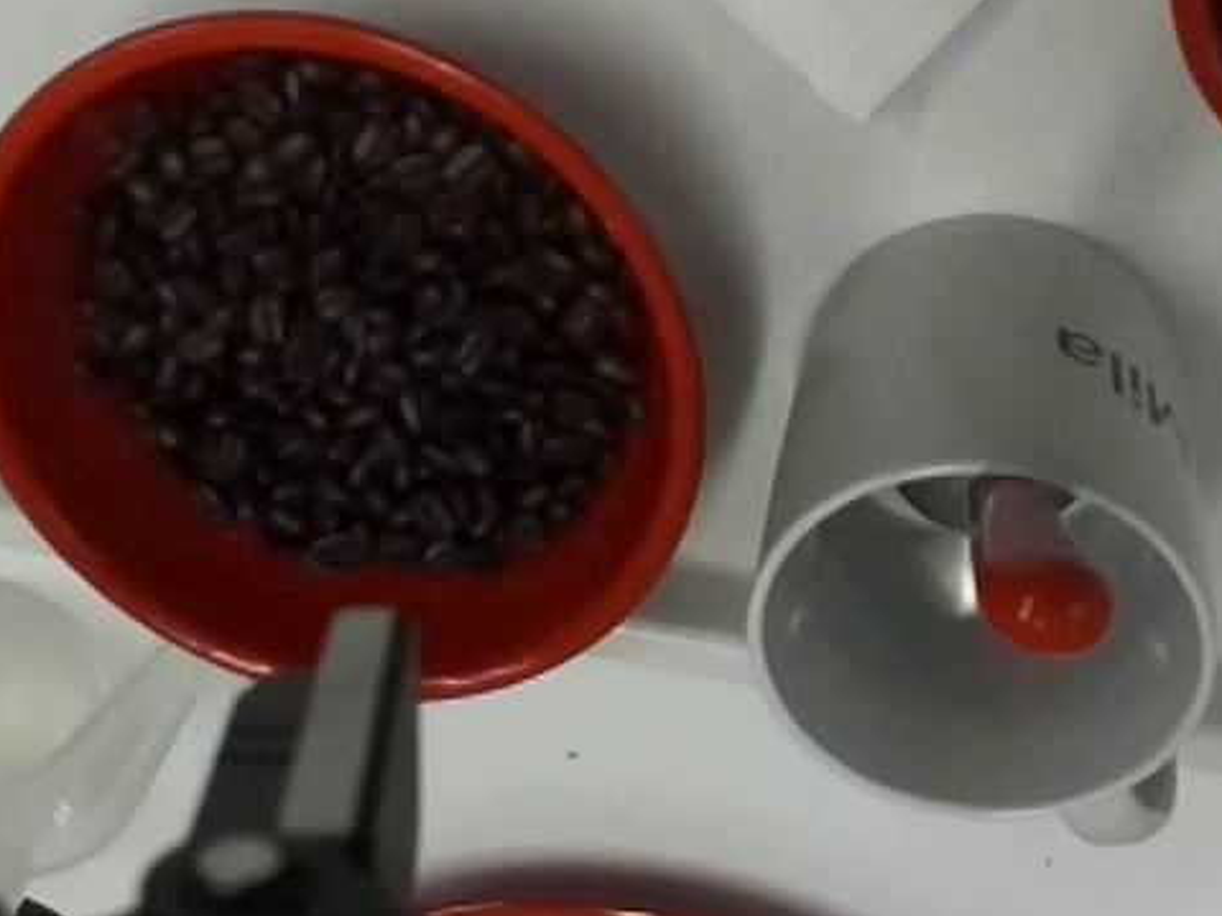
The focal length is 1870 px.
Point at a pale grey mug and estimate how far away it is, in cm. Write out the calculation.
Pixel: (988, 353)
Edge pixels: (939, 805), (1074, 234)
Size in pixels = √((1074 − 939)² + (805 − 234)²) = 587 px
True size ≈ 11.9 cm
Depth = focal length × true size ÷ size in pixels = 1870 × 11.9 ÷ 587 = 37.9 cm
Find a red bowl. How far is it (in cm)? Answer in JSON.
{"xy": [184, 570], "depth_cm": 43.7}
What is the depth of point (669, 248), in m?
0.41
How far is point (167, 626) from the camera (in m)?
0.43
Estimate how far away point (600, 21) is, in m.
0.39
